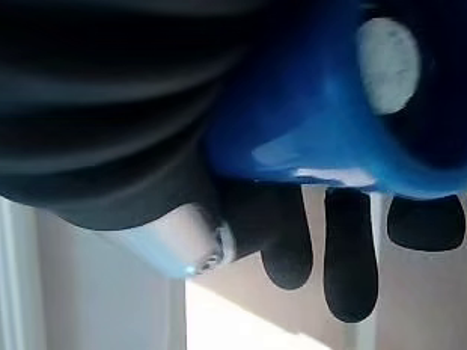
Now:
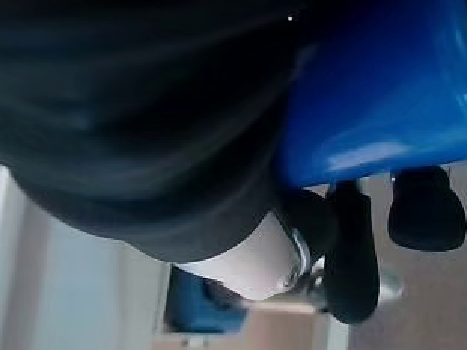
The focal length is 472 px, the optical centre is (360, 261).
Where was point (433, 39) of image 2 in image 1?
on the gripper
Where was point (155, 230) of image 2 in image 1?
on the gripper
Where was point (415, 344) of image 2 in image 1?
hidden
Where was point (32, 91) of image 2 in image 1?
on the gripper
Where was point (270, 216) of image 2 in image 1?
on the gripper
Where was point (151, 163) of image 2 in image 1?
on the gripper
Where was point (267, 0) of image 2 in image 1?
on the gripper
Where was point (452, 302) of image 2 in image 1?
out of view
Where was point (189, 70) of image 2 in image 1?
on the gripper
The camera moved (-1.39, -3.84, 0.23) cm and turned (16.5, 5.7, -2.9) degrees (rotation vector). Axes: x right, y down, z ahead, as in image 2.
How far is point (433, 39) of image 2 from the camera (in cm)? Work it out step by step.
Match in image 1: it moves with the camera, so can't triangulate
Depth by eye ~ 6.1 cm
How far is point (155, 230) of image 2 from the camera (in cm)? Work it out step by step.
Match in image 1: it moves with the camera, so can't triangulate
Depth by eye ~ 7.2 cm
